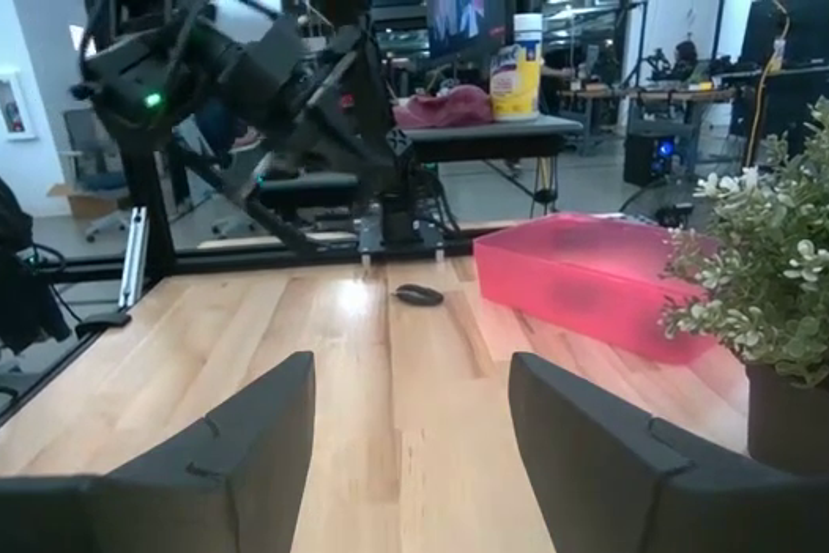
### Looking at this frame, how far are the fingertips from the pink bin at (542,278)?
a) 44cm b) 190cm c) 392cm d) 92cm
a)

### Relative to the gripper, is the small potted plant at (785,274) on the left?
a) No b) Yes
a)

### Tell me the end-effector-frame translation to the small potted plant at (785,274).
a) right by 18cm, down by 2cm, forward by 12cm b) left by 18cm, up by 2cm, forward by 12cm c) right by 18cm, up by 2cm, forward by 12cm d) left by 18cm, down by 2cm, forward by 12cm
a)

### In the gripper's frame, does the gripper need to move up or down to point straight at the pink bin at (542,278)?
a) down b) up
a)

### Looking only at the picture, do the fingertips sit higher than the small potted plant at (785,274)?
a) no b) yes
a)

